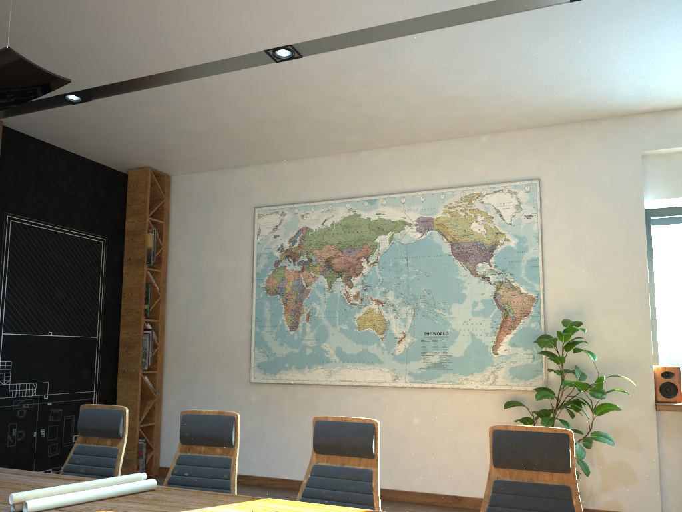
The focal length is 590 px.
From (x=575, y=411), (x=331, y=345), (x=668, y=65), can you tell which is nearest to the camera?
(x=668, y=65)

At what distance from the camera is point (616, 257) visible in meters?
5.46

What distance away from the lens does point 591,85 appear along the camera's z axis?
16.2 feet

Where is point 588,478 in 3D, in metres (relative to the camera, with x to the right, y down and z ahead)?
(2.24, 1.77, 5.35)

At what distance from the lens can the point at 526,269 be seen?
5.74 meters

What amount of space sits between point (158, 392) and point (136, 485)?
454 cm

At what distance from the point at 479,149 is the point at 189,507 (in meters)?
4.70

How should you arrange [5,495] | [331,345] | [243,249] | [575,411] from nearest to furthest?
[5,495] → [575,411] → [331,345] → [243,249]

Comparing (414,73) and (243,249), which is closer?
(414,73)

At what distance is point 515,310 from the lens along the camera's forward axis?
5.74 meters

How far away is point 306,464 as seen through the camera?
6414 millimetres

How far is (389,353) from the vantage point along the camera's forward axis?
6.18 metres

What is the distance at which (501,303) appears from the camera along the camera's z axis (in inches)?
228

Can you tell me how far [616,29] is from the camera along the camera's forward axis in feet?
13.4

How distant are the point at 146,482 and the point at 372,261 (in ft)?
12.9

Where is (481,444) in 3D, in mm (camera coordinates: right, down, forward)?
(1369, 1563, 5733)

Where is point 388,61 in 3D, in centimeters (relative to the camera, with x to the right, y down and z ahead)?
(37, -171, 457)

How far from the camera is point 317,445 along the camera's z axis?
3.25 m

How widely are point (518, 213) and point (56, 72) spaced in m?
4.31

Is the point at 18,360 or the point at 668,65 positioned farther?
the point at 18,360

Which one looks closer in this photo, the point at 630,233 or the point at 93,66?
the point at 93,66

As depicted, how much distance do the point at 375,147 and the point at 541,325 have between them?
2567 millimetres

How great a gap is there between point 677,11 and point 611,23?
398 mm
